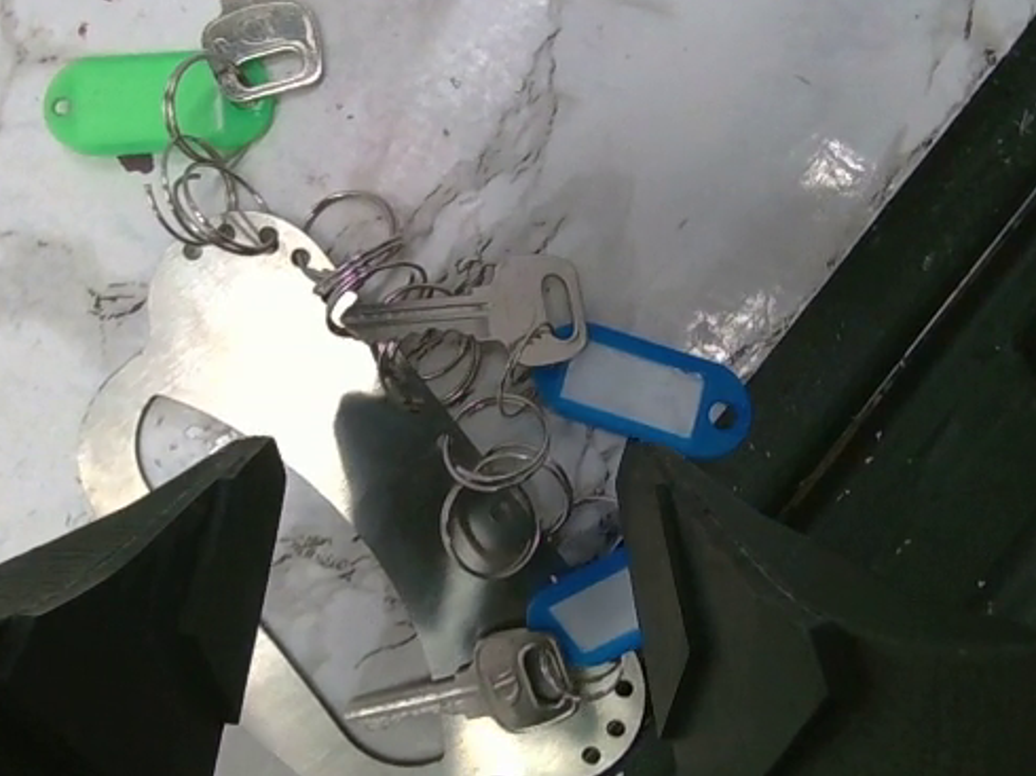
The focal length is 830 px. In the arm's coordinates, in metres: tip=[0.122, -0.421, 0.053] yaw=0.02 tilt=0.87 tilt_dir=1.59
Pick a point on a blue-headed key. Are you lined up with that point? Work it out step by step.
Blue-headed key: at (643, 392)
Spot straight below the gripper: (457, 439)
Error right in the picture: about 0.040 m
Error up in the picture: about 0.010 m
Picture right, in the arm's axes = (cos(yaw), sin(yaw)) = (cos(0.02), sin(0.02)) = (1.000, 0.020)
Picture up, in the arm's axes = (-sin(yaw), cos(yaw)) = (-0.020, 1.000)
Move = error right * picture right + error up * picture up = 0.040 * (1.000, 0.020) + 0.010 * (-0.020, 1.000) = (0.040, 0.011) m
New position = tip + move = (0.122, -0.421) + (0.040, 0.011) = (0.162, -0.410) m
Distance to move = sqrt(0.040^2 + 0.011^2) = 0.041 m
Lined up (within 0.02 m)? 0.041 >= 0.02, so no
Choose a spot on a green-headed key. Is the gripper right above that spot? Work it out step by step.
Green-headed key: at (132, 111)
Spot straight below the gripper: (457, 439)
Error right in the picture: about -0.072 m
Error up in the picture: about 0.072 m
Picture right, in the arm's axes = (cos(yaw), sin(yaw)) = (cos(0.02), sin(0.02)) = (1.000, 0.020)
Picture up, in the arm's axes = (-sin(yaw), cos(yaw)) = (-0.020, 1.000)
Move = error right * picture right + error up * picture up = -0.072 * (1.000, 0.020) + 0.072 * (-0.020, 1.000) = (-0.073, 0.071) m
New position = tip + move = (0.122, -0.421) + (-0.073, 0.071) = (0.049, -0.350) m
Distance to move = sqrt((-0.073)^2 + 0.071^2) = 0.102 m
Lined up (within 0.02 m)? 0.102 >= 0.02, so no
